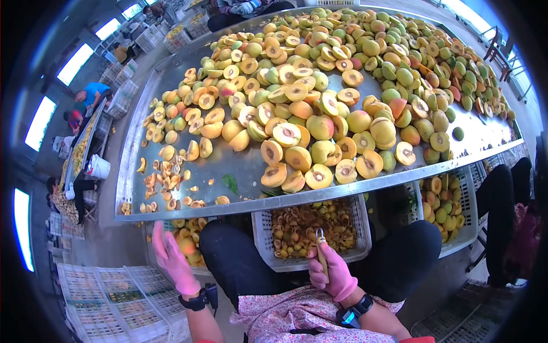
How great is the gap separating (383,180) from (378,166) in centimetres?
4.2

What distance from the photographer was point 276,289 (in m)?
0.415

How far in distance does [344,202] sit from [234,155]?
452 mm

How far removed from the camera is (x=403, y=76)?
393mm

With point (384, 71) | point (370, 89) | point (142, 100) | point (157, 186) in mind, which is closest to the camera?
point (384, 71)

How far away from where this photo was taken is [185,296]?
28.5 cm

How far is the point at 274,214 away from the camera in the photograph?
728 millimetres

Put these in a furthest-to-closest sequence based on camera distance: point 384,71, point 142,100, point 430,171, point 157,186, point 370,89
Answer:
point 142,100
point 157,186
point 370,89
point 384,71
point 430,171

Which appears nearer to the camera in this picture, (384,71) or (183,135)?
(384,71)

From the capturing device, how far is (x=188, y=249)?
1.562 feet

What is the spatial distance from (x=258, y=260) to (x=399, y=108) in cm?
59.4

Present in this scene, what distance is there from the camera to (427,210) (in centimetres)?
49.0

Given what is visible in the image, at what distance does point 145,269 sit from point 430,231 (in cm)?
142.0

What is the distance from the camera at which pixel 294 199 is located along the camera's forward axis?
1.240 ft

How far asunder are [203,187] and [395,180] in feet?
1.727

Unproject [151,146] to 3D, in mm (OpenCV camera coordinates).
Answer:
(-585, -136, 634)

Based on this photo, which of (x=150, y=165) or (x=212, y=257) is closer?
(x=212, y=257)

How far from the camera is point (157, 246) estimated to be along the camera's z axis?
1.009 ft

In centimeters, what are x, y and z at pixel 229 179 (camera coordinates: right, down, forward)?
(-14.1, 0.7, 47.5)

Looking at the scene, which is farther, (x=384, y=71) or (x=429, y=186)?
(x=429, y=186)

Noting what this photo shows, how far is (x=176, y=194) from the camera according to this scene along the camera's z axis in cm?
52.2

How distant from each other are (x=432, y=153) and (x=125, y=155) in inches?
50.01

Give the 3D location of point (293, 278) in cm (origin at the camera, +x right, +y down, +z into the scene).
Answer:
(4.1, 31.3, 47.4)
